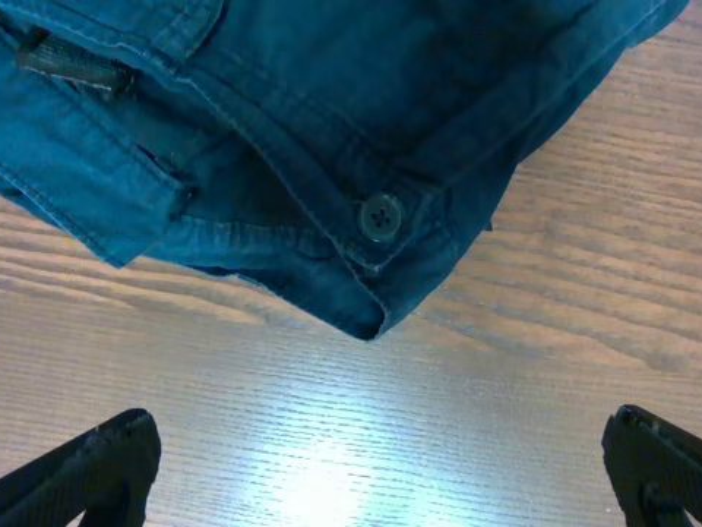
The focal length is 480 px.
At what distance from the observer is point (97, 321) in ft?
0.927

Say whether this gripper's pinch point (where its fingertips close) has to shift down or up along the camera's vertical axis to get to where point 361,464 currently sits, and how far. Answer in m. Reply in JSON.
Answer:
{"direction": "down", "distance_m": 0.081}

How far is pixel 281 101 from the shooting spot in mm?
160

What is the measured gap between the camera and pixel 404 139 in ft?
0.550

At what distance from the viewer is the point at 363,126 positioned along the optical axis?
163 millimetres

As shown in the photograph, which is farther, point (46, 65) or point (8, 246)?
point (8, 246)

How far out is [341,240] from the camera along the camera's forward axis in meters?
0.161

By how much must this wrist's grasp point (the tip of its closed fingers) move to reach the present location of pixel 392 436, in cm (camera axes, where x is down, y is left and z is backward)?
(6.5, -1.8, -17.5)

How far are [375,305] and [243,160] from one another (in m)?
0.071

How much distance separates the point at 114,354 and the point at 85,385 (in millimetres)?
25

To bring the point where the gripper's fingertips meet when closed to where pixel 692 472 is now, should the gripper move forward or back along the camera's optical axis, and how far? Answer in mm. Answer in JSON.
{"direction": "back", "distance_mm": 28}

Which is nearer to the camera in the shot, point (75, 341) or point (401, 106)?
point (401, 106)

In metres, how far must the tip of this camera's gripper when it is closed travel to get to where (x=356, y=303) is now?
0.093

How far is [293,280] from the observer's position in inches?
7.73

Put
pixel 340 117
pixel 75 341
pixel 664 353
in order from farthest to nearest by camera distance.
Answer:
pixel 75 341 → pixel 664 353 → pixel 340 117

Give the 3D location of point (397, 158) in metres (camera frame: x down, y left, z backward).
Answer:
(-0.037, -0.017, -0.168)

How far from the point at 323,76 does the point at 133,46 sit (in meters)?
0.063

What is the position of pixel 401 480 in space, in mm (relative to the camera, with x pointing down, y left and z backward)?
(124, -29, -269)

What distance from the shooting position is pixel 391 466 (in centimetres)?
27.0

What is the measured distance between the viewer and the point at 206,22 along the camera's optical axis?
164 millimetres

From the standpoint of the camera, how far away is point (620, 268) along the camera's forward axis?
26.2 centimetres

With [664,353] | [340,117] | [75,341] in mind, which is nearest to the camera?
[340,117]

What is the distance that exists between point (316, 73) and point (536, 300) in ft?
0.584

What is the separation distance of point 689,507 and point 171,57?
0.594 feet

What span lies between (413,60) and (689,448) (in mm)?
142

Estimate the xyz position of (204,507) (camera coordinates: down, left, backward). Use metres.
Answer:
(0.140, 0.084, -0.277)
